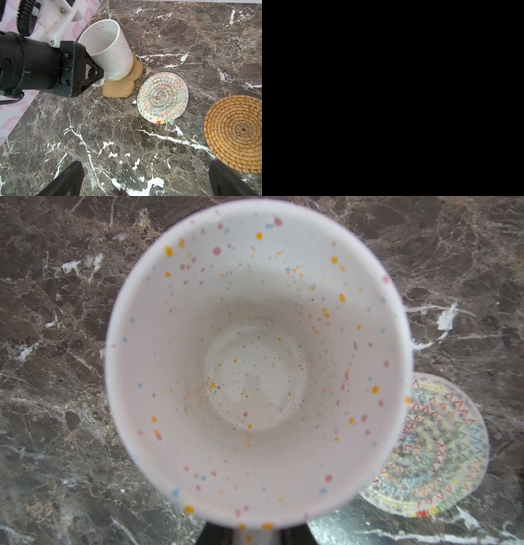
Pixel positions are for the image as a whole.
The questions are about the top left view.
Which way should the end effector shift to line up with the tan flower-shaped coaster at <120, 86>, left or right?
left

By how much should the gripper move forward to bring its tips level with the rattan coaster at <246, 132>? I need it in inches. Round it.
4

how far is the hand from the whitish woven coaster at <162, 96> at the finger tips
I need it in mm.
190

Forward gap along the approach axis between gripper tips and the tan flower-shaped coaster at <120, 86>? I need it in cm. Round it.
24

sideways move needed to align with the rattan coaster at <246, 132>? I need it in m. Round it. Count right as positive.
+0.15

